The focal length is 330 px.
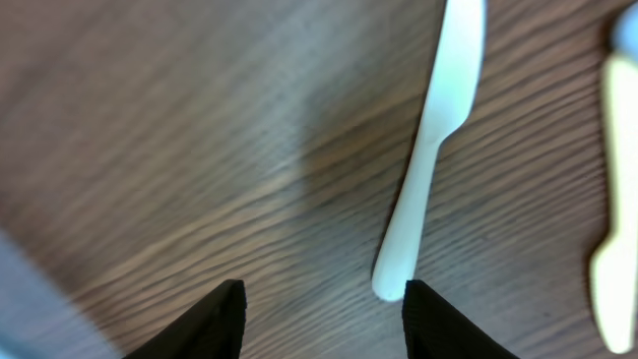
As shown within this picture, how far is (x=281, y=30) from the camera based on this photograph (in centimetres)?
16.4

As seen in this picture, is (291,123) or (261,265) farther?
(261,265)

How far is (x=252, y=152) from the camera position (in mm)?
181

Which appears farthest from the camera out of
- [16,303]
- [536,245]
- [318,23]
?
[16,303]

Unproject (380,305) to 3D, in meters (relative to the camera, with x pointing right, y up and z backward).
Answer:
(0.037, -0.077, -0.200)

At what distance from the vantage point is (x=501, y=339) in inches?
7.90

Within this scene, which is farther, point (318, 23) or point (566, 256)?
point (566, 256)

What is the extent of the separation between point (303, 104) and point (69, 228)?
16.5 cm

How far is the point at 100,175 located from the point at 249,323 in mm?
128

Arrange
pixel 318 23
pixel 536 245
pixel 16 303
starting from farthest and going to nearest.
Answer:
1. pixel 16 303
2. pixel 536 245
3. pixel 318 23

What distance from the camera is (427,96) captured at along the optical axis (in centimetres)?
16.7

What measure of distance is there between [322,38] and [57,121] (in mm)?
156

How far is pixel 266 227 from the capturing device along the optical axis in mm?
192

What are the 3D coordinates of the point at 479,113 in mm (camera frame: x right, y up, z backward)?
(81, 34, -167)

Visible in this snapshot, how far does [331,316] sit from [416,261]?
6.3 cm

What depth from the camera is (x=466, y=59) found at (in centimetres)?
16.1

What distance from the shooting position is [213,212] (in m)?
0.192

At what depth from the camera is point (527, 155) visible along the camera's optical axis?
17.1 cm

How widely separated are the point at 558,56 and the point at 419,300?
149 mm

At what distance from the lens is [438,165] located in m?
0.176

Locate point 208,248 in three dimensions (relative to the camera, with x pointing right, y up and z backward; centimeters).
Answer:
(-6.7, -4.2, -19.9)

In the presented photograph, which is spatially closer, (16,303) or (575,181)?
(575,181)

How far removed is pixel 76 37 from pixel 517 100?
0.230m
